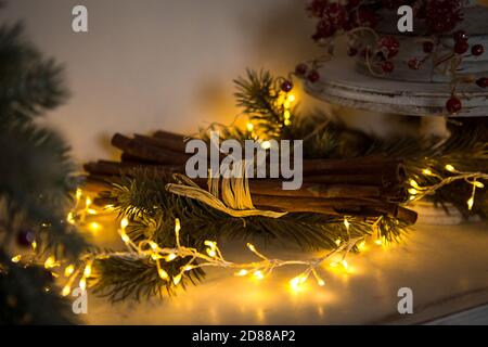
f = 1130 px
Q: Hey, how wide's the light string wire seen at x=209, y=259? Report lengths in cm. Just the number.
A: 1.7
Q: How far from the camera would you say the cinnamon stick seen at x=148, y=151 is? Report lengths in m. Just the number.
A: 0.979
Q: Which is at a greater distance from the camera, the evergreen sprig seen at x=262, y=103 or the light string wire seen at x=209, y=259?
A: evergreen sprig
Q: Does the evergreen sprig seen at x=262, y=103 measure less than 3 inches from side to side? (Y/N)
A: Y
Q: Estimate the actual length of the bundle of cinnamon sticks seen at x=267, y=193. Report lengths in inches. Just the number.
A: 9.6
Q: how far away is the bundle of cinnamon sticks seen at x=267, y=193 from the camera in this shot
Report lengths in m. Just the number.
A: 0.861
